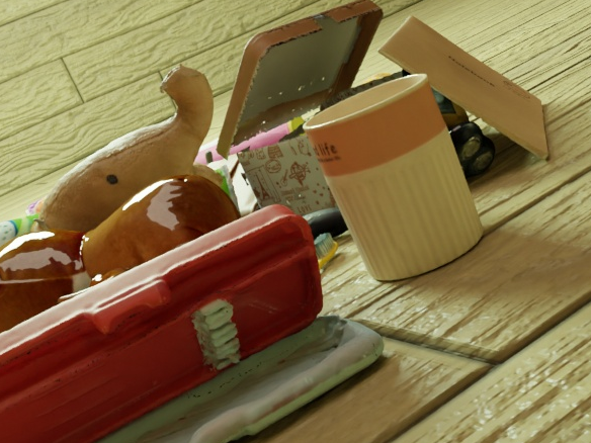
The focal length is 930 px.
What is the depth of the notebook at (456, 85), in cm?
77.0
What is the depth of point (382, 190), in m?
0.550
